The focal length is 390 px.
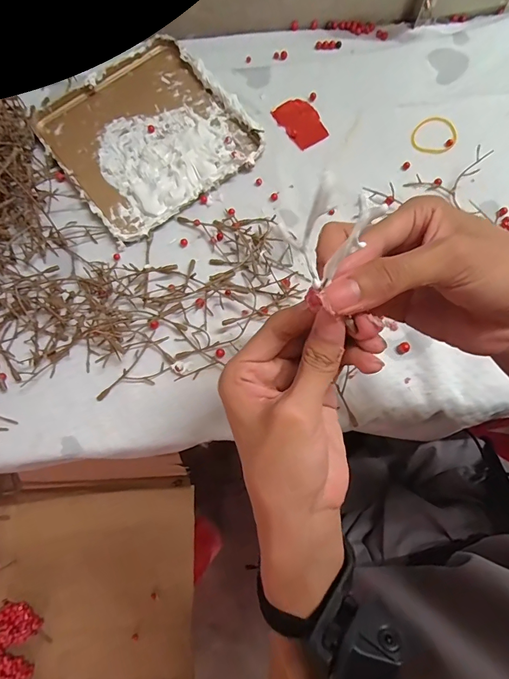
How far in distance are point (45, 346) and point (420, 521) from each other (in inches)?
16.62

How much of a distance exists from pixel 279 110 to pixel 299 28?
0.140m

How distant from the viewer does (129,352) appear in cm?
36.2

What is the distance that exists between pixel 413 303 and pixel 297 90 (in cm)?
33.5

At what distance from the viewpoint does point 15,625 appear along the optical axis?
1.760 ft

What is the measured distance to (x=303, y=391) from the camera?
19.3 centimetres

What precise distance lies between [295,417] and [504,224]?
1.160ft

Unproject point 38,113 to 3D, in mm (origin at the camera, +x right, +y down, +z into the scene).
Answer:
(-234, -244, 423)

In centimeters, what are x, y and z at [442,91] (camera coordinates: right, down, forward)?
(21.4, -28.2, 44.3)

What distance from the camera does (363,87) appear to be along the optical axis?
0.438 m

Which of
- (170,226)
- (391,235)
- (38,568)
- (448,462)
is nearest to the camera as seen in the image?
(391,235)

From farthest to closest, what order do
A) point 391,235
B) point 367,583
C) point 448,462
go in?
point 448,462 > point 367,583 > point 391,235

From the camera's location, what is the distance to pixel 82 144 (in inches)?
16.72

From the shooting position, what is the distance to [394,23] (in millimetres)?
495

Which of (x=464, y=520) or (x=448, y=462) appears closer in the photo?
(x=464, y=520)

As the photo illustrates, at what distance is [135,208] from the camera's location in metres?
0.405

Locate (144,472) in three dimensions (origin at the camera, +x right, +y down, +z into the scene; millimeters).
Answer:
(-171, 208, 608)

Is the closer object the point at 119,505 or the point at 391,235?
the point at 391,235

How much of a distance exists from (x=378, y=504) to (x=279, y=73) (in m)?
0.523

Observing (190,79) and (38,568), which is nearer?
(190,79)

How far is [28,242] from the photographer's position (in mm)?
387

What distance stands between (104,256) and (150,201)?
2.93 inches

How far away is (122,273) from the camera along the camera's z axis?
380mm
